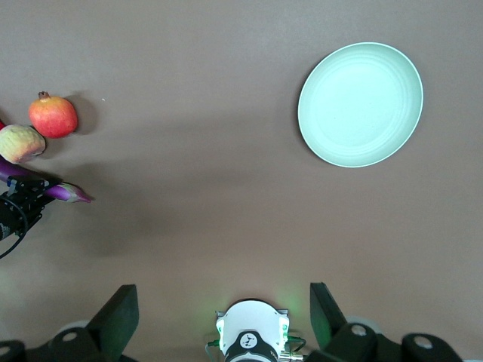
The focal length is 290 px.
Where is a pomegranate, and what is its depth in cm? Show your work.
Position in the image: (53, 115)
Opposite edges: (46, 137), (60, 97)
Size in pixels = sqrt((60 - 46)**2 + (137 - 97)**2) = 42 px
Real size ~ 8.0 cm
Distance = focal length * real size / size in pixels = 290 * 8.0 / 42 = 55.2 cm
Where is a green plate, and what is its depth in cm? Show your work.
Position in the image: (361, 99)
Opposite edges: (319, 63), (401, 145)
Size in pixels = sqrt((401 - 319)**2 + (145 - 63)**2) = 116 px
Real size ~ 22.2 cm
Distance = focal length * real size / size in pixels = 290 * 22.2 / 116 = 55.5 cm
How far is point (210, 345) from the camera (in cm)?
75.0
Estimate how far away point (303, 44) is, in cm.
52.1
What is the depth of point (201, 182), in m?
0.63
